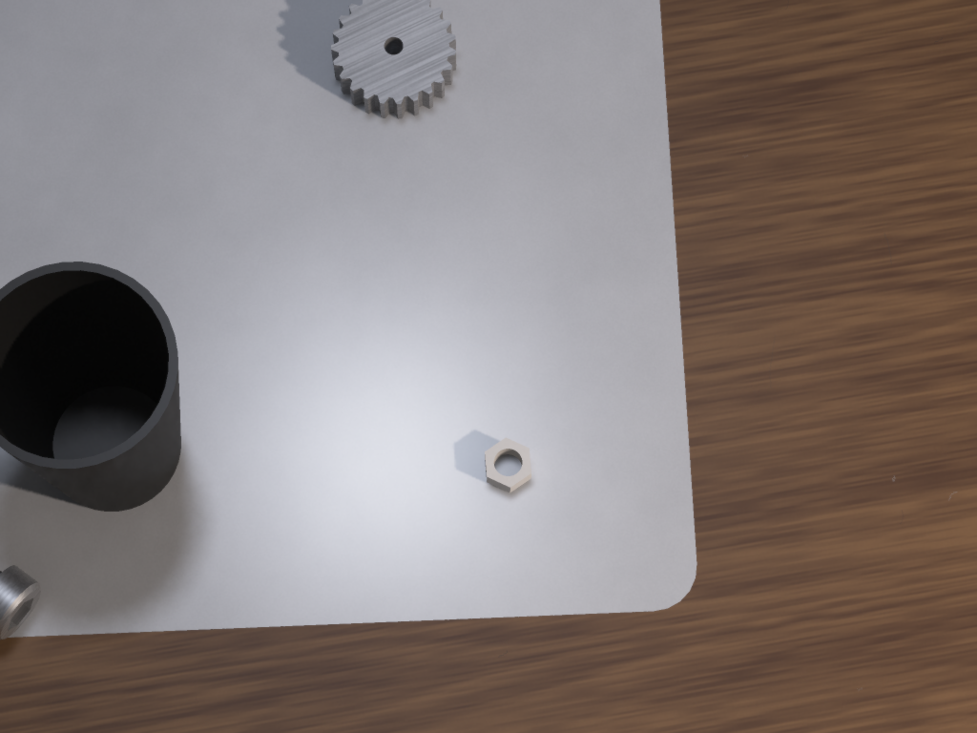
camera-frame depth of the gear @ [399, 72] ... 962 mm
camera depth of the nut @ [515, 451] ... 930 mm
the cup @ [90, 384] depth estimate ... 933 mm
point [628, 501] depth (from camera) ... 932 mm
